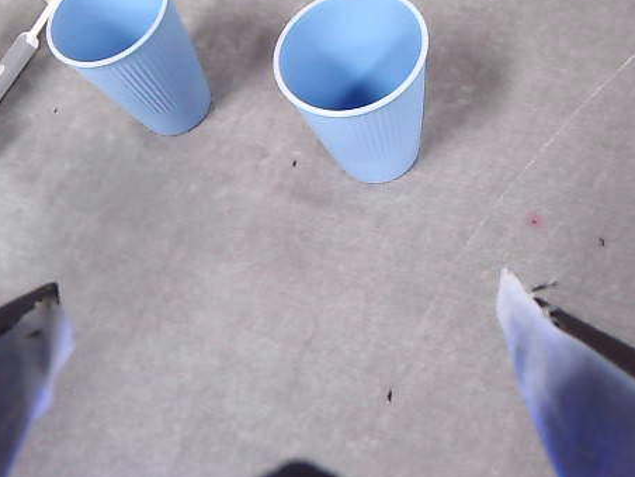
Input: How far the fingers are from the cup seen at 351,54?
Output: 0.278 m.
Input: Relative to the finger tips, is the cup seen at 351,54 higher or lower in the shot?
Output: Higher.
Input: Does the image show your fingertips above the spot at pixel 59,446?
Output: Yes.
